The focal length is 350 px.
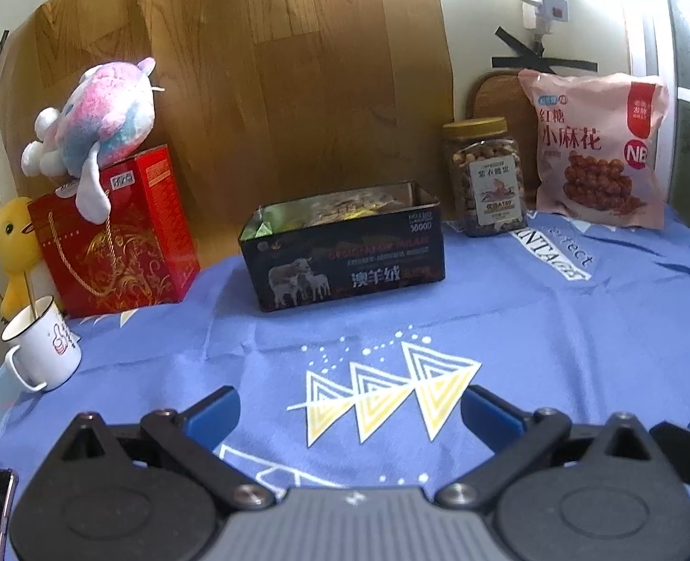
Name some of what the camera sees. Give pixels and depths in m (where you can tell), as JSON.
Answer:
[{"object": "yellow duck", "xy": [13, 246]}, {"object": "open tin", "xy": [346, 261], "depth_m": 0.345}, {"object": "plush toy", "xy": [100, 124], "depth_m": 0.286}, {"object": "pink bag", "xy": [597, 151], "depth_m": 0.368}, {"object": "blue cloth", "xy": [559, 341], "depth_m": 0.245}, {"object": "white mug", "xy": [43, 350]}]

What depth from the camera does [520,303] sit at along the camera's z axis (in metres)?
0.297

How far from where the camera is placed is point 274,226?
44.4 centimetres

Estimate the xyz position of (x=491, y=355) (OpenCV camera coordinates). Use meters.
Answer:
(0.115, 0.058, 0.255)

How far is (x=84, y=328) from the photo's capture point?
0.378 m

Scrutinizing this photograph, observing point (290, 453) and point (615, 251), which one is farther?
point (615, 251)

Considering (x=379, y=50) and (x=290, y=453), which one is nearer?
(x=290, y=453)

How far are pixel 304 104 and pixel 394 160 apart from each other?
15.4 centimetres

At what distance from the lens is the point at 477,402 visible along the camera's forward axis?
12.5 cm

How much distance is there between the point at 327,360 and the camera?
0.930 feet

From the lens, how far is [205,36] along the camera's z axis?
0.366m

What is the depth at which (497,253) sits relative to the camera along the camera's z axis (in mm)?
393

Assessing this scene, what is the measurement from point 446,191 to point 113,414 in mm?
522

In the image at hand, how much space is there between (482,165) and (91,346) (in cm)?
54.2

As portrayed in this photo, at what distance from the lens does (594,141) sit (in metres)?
0.365

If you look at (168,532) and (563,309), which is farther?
(563,309)

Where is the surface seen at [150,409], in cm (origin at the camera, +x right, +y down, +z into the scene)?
(-16.9, 10.8, 25.6)

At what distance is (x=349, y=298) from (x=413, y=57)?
0.342 meters
